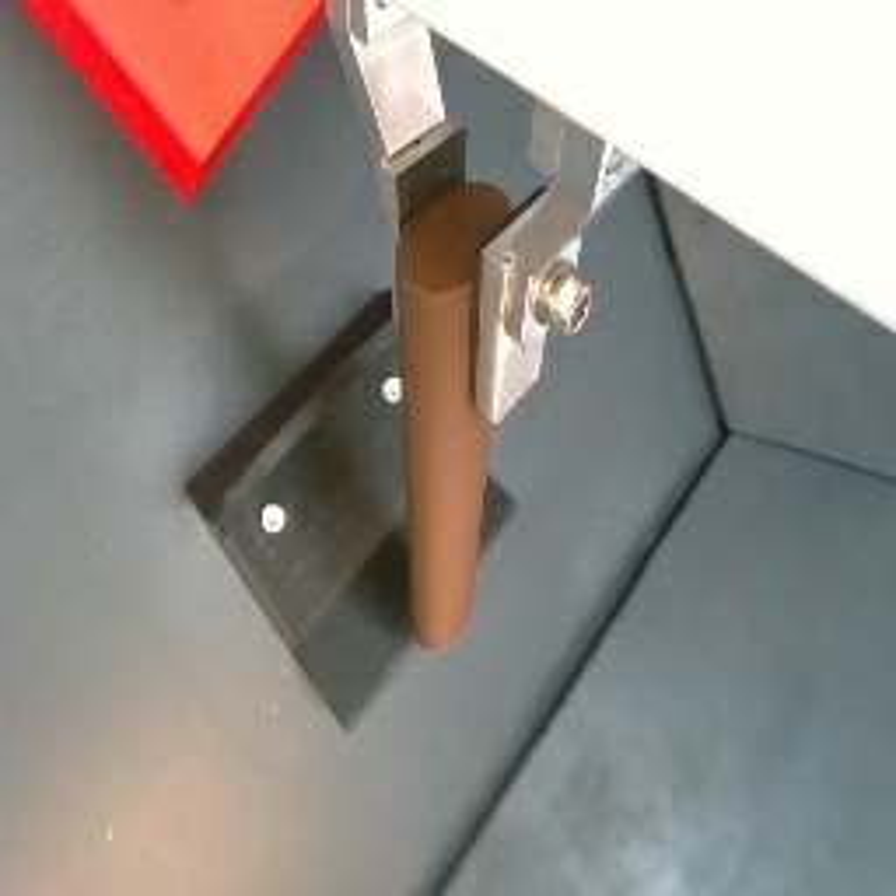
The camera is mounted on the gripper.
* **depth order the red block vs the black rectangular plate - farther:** The black rectangular plate.
